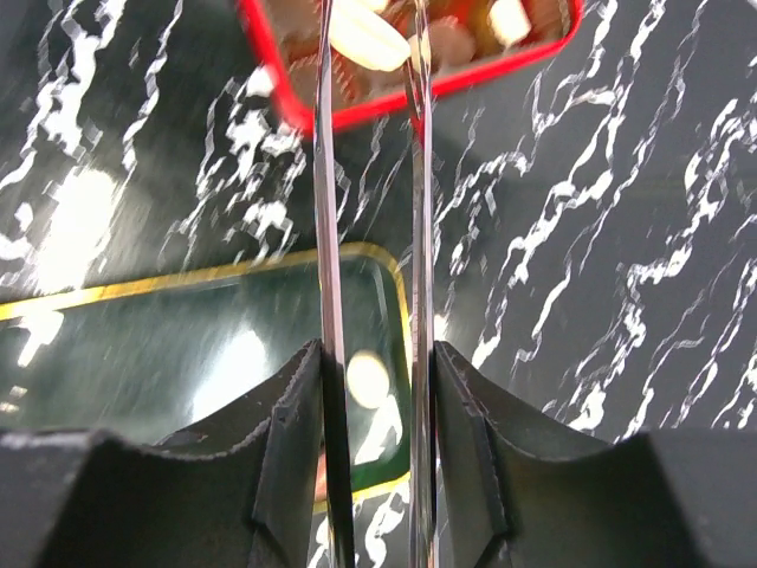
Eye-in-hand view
Identify whether the red box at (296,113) is left or right of the gripper in the image. Answer: left
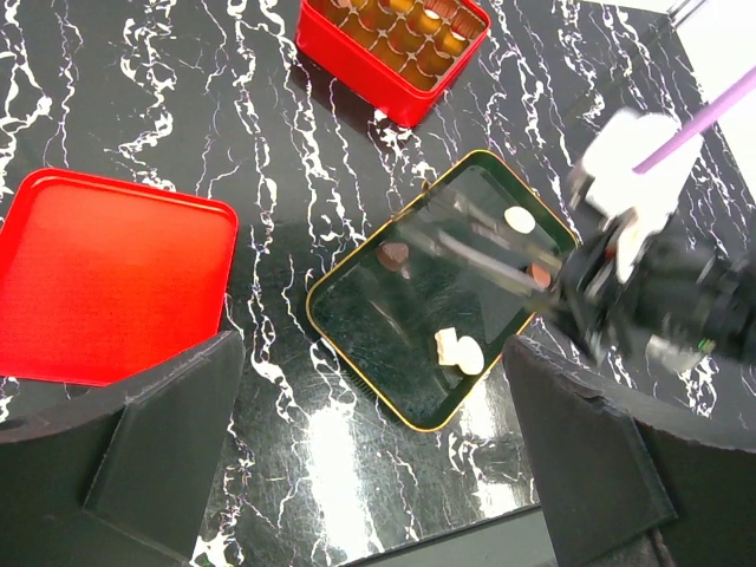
Identify whether the red lid is left or right of the gripper in the image. Answer: left
